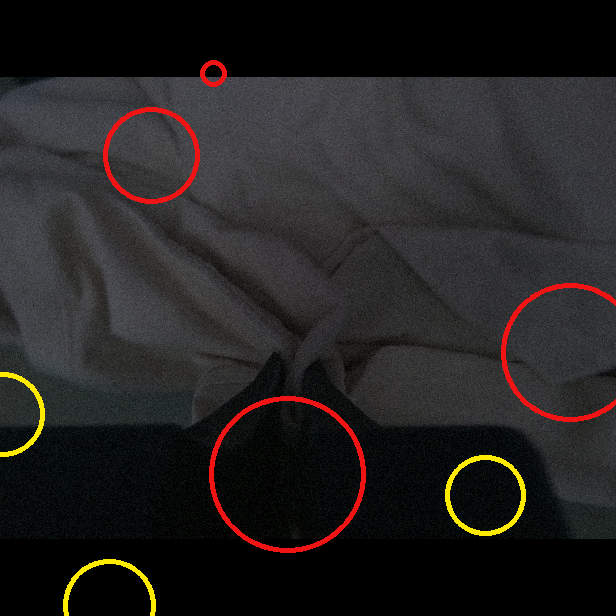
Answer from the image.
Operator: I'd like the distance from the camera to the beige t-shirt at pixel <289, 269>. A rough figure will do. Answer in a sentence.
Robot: The distance between the lens and the beige t-shirt at pixel <289, 269> is 14cm.
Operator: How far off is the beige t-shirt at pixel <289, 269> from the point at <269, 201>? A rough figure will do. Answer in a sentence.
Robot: Measured in 3D, the distance from the point at <269, 201> to the beige t-shirt at pixel <289, 269> is 3cm.
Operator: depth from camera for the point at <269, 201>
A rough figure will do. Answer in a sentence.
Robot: Along the camera's viewing axis, the point at <269, 201> is 15cm out.
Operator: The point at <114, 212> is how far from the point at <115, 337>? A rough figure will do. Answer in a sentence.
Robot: The actual distance between the point at <115, 337> and the point at <114, 212> is close to 5cm.
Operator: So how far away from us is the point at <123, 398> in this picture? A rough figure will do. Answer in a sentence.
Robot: The camera's distance to the point at <123, 398> comes out to 22cm.
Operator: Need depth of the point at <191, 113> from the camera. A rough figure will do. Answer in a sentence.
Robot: The camera sees the point at <191, 113> at a depth of 14cm.
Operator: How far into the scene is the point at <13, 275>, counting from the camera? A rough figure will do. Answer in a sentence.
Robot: The camera is separated from the point at <13, 275> by 14cm.
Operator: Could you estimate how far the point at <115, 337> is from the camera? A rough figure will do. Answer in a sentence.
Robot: In this image, the depth of the point at <115, 337> is roughly 15cm.
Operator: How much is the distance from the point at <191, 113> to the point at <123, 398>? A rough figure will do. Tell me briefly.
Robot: Straight-line distance, the point at <191, 113> to the point at <123, 398>: 16cm.
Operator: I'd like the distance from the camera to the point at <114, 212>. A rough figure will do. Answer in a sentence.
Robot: The camera sees the point at <114, 212> at a depth of 14cm.
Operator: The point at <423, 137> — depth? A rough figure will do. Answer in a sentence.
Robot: From the viewpoint of this photo, the point at <423, 137> is 13cm away.
